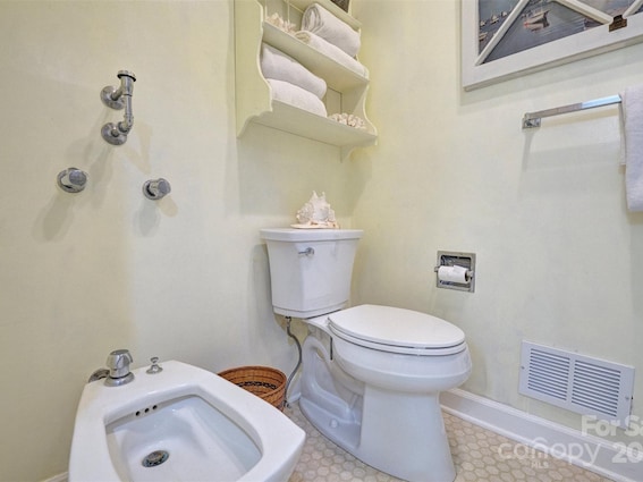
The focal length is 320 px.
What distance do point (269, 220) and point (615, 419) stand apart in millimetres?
1351

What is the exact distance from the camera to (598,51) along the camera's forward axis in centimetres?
95

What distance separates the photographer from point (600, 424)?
0.98 metres

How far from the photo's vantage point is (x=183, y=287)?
42.1 inches

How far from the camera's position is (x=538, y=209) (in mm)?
1079

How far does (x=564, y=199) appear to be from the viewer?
102cm

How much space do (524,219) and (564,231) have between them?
0.13 m

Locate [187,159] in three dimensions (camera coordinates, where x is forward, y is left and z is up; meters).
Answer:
(1.08, 0.44, 0.27)

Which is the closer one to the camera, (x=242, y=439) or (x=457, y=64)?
(x=242, y=439)

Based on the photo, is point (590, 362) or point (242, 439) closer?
point (242, 439)

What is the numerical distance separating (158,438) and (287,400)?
2.29 ft

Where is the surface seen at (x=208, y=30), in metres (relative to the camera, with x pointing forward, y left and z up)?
(1.11, 0.39, 0.73)

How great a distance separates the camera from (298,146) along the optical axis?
1410mm

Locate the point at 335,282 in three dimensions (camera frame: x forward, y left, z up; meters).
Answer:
(1.29, -0.06, -0.17)

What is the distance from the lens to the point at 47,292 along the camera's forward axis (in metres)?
0.84

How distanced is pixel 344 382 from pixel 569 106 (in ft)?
4.03

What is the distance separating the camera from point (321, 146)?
1.51m

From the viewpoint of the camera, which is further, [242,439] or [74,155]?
[74,155]

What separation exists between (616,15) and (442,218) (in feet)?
2.61

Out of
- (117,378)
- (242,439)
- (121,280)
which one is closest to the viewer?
(242,439)

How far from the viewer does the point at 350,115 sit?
4.87 ft

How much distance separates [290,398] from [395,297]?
645 mm

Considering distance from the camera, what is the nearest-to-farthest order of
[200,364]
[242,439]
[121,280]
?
[242,439] < [121,280] < [200,364]
